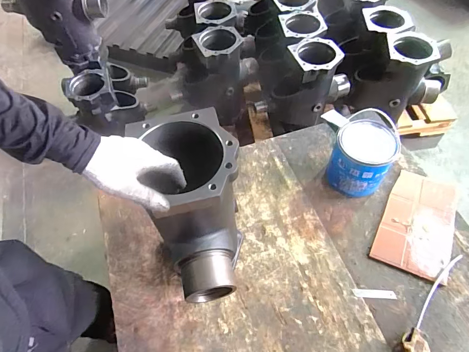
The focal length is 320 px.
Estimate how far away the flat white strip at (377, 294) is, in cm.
77.5
